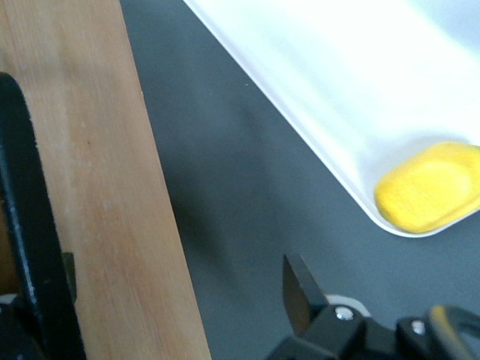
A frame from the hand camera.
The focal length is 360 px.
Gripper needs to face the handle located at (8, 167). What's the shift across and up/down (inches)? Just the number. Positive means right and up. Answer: (-1.7, 2.0)
